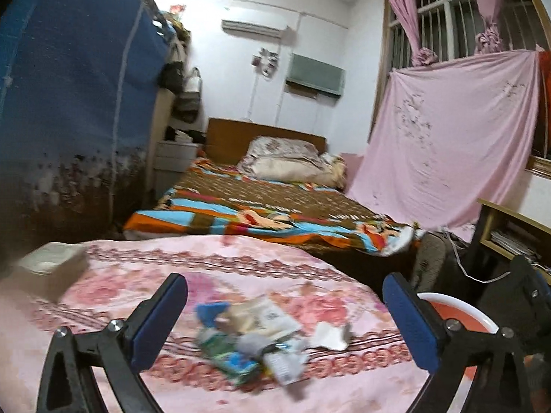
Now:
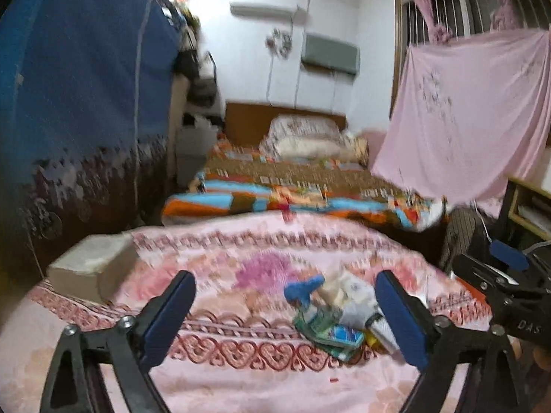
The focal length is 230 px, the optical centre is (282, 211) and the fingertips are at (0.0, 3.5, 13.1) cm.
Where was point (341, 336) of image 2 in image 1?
[234, 362]
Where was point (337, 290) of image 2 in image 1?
[248, 317]
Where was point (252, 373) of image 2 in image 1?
[148, 379]
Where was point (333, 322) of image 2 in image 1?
[231, 346]
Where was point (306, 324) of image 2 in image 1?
[202, 344]
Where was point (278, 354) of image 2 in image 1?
[175, 367]
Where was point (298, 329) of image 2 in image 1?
[201, 348]
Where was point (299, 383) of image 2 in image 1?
[186, 398]
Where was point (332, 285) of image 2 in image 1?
[245, 312]
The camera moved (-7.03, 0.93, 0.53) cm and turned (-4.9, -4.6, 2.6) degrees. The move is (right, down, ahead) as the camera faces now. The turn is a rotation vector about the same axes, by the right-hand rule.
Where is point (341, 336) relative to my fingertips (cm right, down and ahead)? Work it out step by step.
Same point in image 1: (234, 362)
Lens distortion: too large to triangulate
Depth ≈ 16.4 cm
Right of the camera ≈ 4.9 cm
Down from the camera ≈ 10.3 cm
From the fingertips = (right, down, depth) - fingertips = (4.9, 10.3, 16.4) - (0.0, 3.5, 13.1) = (4.9, 6.8, 3.3) cm
If I closed now, would that point be between the fingertips? no
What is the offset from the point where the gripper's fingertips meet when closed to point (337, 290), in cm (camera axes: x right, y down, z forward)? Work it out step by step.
Same point in image 1: (248, 317)
Lens distortion: too large to triangulate
Depth ≈ 22.4 cm
Right of the camera ≈ 5.7 cm
Down from the camera ≈ 8.1 cm
From the fingertips = (right, down, depth) - fingertips = (5.7, 8.1, 22.4) - (0.0, 3.5, 13.1) = (5.7, 4.6, 9.3) cm
If I closed now, would that point be between the fingertips? no
